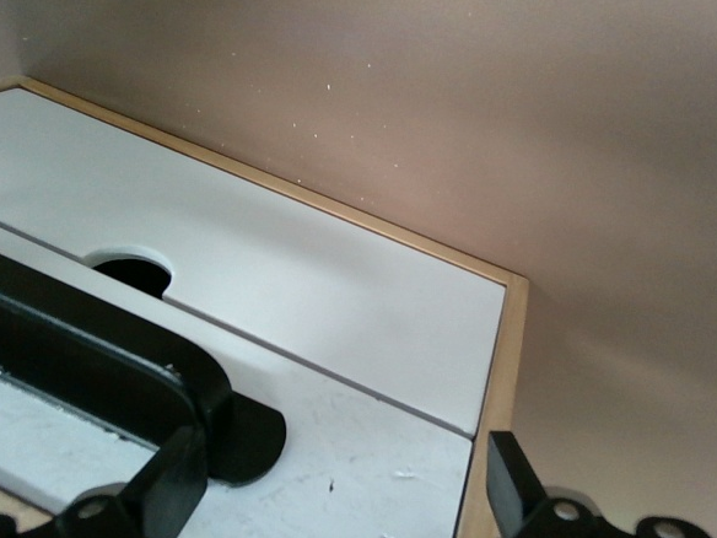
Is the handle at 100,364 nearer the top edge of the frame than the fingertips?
Yes
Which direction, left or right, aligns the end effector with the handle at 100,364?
Left
